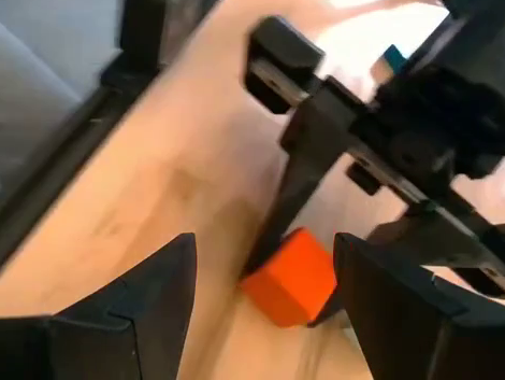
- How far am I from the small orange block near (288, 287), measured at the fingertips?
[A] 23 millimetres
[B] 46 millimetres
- B
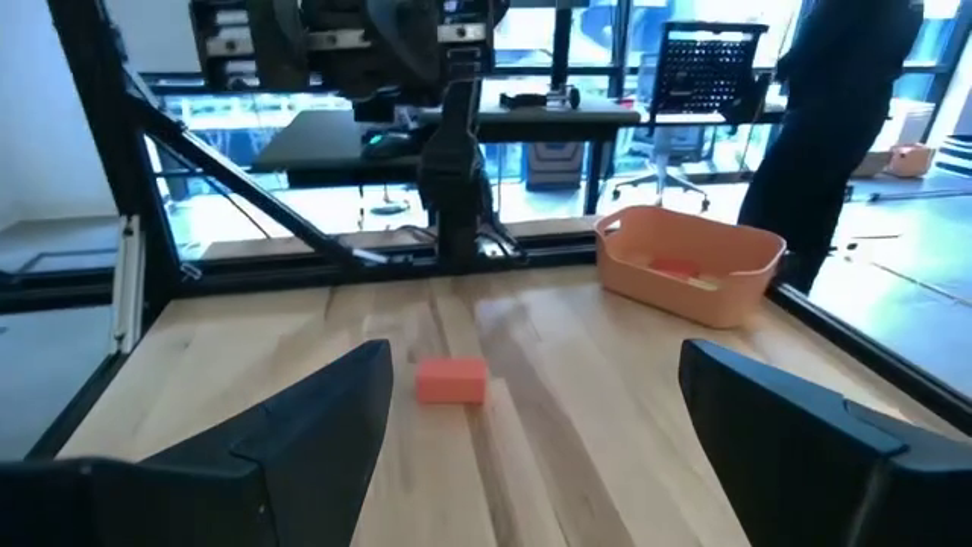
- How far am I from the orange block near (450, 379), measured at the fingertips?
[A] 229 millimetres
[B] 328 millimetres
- B
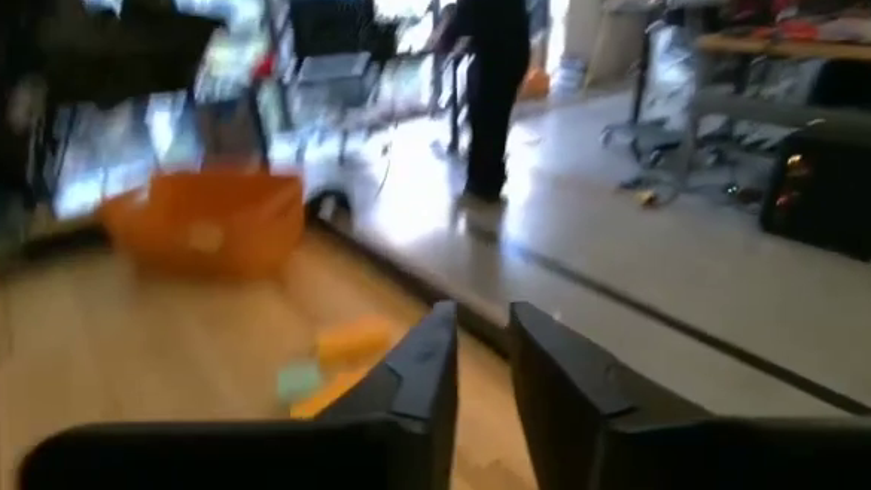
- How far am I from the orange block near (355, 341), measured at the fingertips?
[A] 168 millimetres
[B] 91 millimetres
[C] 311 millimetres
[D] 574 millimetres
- C
